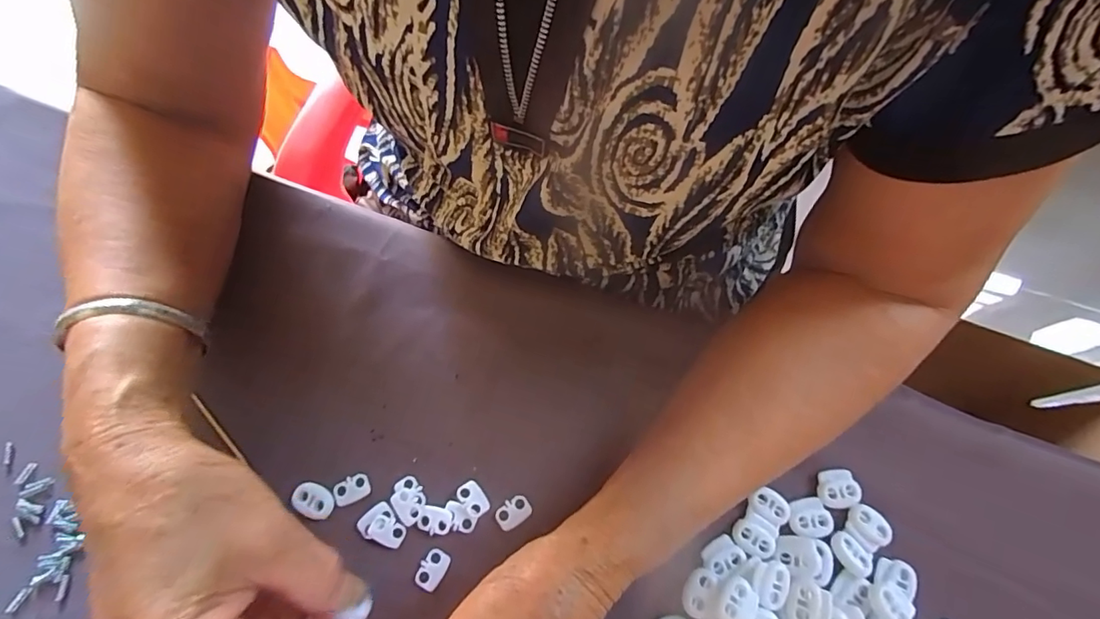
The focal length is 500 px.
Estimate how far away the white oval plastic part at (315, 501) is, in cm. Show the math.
Opposite edges: (290, 501), (334, 501)
Physical size: about 2.3 cm
Size in pixels = 334 - 290 = 44 px
Depth = focal length * physical size / size in pixels = 500 * 2.3 / 44 = 26.1 cm
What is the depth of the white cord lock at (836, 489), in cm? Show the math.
Opposite edges: (816, 489), (861, 489)
Physical size: about 2.4 cm
Size in pixels = 861 - 816 = 45 px
Depth = focal length * physical size / size in pixels = 500 * 2.4 / 45 = 26.7 cm
